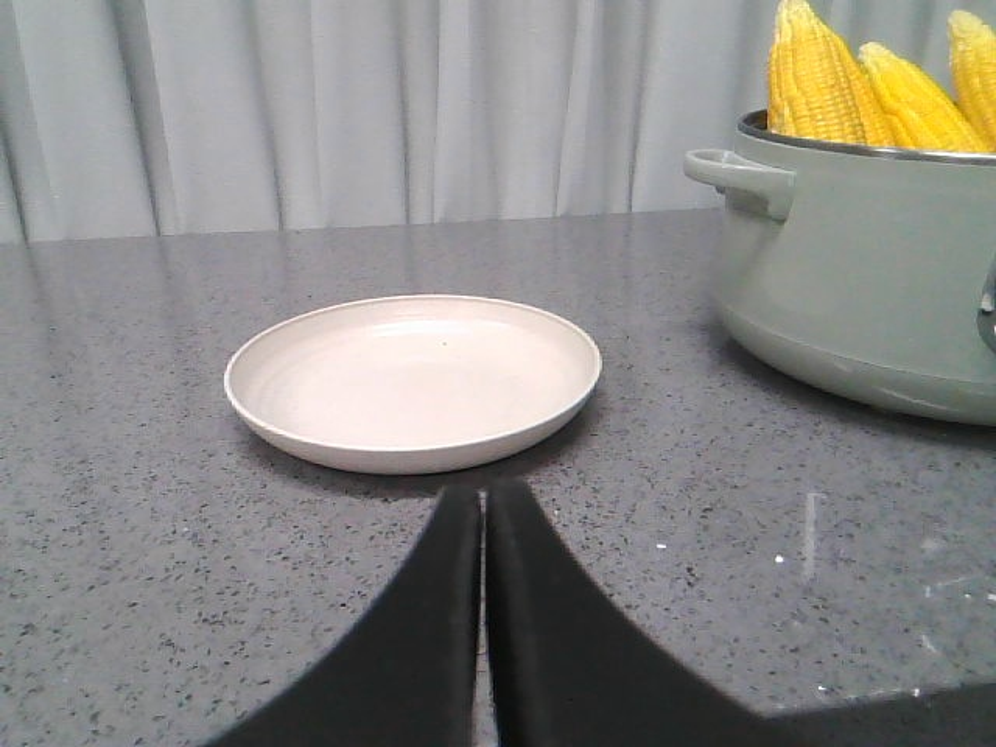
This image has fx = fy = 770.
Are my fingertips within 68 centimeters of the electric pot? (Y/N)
Y
